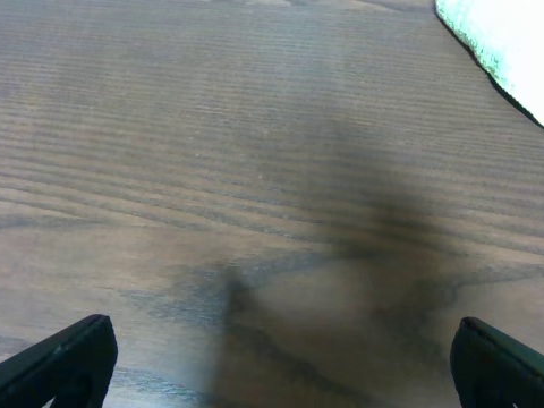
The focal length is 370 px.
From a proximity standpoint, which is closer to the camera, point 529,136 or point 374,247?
point 374,247

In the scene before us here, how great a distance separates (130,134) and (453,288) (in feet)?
0.645

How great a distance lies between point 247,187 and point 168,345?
8.8 cm

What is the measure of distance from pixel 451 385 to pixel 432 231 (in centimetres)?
7.2

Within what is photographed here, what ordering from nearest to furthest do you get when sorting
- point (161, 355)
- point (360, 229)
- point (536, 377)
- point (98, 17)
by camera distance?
point (536, 377) < point (161, 355) < point (360, 229) < point (98, 17)

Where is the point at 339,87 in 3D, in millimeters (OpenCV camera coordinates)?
(42, -73, 230)

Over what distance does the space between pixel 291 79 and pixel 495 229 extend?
0.480 ft

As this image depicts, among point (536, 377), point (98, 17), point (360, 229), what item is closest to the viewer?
point (536, 377)

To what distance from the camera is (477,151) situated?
0.206m

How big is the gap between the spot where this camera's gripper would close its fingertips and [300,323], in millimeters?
80

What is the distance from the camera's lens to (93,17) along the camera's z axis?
0.269 metres

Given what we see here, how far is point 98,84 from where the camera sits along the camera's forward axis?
24.1 cm

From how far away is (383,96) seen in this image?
0.740ft

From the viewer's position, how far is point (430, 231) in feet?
0.613

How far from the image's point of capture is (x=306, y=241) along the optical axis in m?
0.188

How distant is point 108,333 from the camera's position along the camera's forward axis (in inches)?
3.77

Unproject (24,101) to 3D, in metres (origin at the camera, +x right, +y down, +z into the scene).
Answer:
(-0.159, -0.066, 0.238)

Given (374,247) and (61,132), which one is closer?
(374,247)

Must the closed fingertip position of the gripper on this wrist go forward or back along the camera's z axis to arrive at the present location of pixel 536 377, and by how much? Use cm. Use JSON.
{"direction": "back", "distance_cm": 3.1}

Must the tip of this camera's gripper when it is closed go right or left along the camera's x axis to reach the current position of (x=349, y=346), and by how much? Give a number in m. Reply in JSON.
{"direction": "right", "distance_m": 0.034}

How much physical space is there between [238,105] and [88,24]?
0.137 m

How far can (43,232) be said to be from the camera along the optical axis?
0.197m

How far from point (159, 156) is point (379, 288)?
0.460ft

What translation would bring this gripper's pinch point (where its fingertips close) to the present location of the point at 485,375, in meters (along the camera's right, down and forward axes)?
(0.046, 0.004, -0.016)

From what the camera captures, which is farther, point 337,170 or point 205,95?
point 205,95

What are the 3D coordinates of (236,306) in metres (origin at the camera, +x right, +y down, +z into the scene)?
(-0.017, 0.049, 0.176)

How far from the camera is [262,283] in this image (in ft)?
0.590
